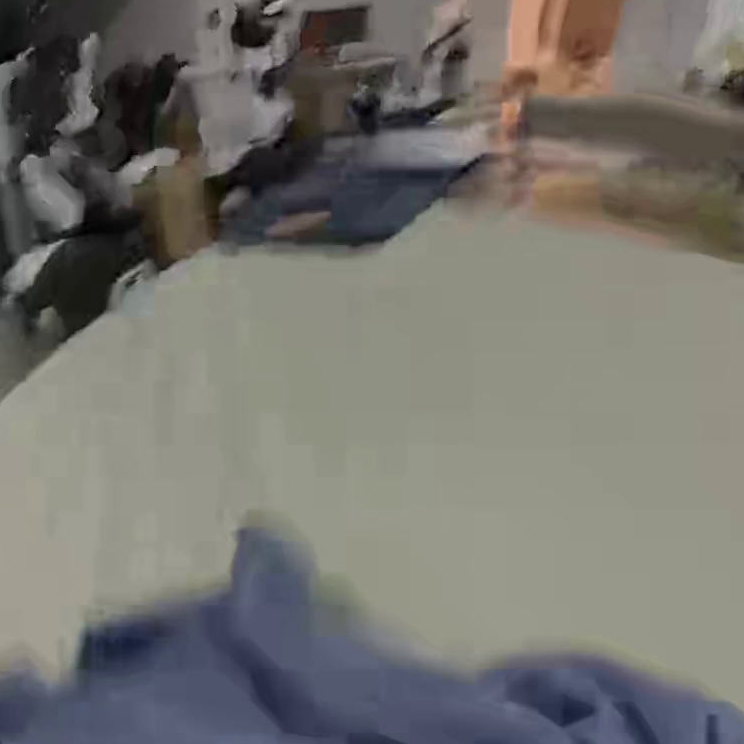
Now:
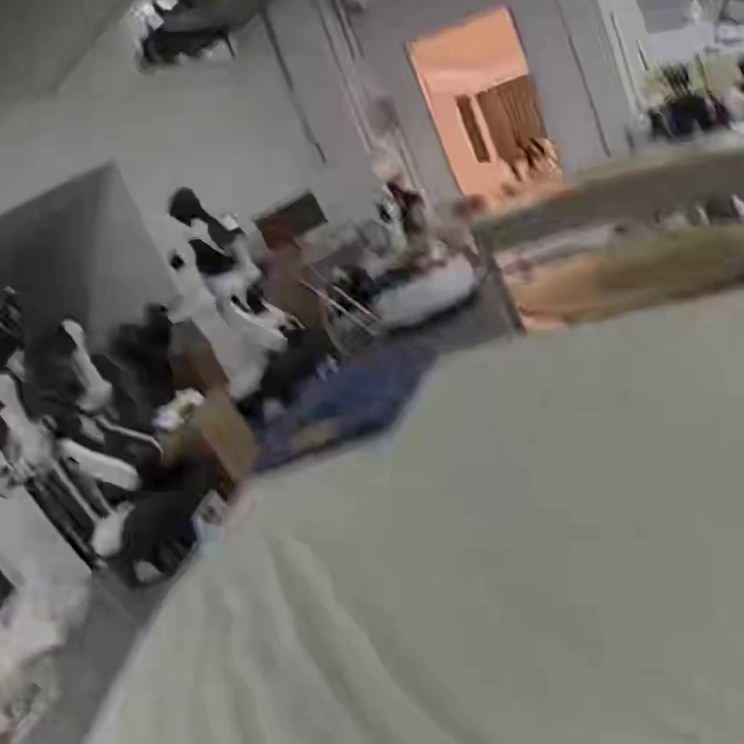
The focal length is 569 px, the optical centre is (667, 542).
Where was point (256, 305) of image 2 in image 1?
[268, 91]
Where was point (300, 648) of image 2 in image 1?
[200, 429]
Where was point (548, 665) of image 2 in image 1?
[465, 529]
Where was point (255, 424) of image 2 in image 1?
[213, 208]
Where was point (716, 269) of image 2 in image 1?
[719, 237]
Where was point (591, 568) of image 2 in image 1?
[535, 452]
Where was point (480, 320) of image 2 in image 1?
[479, 189]
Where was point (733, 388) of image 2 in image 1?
[719, 344]
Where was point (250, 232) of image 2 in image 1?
[295, 20]
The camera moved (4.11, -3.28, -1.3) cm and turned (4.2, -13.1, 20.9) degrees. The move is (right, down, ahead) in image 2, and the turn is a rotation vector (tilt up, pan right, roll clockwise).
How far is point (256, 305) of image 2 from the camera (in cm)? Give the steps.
Same point in image 1: (268, 91)
Lens distortion: too large to triangulate
Depth by eye ≈ 260.3 cm
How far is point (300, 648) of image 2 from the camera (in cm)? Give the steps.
Same point in image 1: (200, 429)
Lens distortion: too large to triangulate
Depth by eye ≈ 42.2 cm
